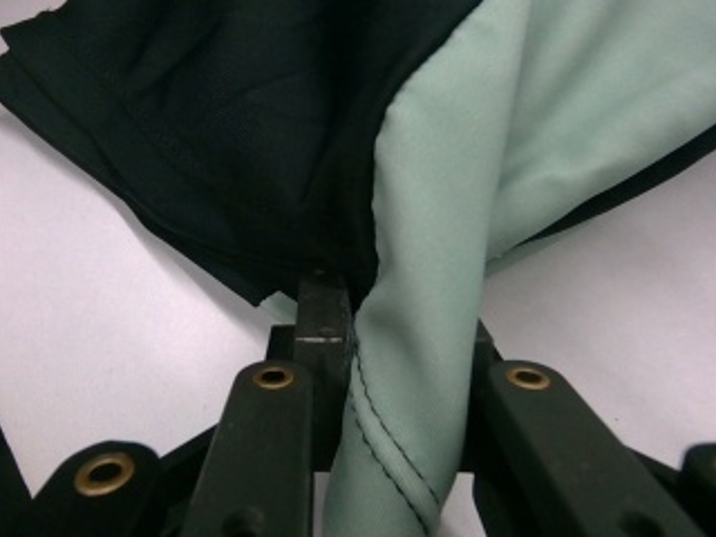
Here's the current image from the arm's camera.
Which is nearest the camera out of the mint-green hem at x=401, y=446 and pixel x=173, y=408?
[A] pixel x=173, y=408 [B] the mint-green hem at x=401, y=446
B
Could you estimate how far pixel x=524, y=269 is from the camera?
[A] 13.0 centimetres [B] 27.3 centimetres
A
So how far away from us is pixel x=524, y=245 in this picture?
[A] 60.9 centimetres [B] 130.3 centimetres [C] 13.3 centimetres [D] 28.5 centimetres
C
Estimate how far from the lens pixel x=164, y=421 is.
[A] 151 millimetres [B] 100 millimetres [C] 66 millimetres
B
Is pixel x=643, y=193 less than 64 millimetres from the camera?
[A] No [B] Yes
A
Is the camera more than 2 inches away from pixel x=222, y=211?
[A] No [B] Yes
B
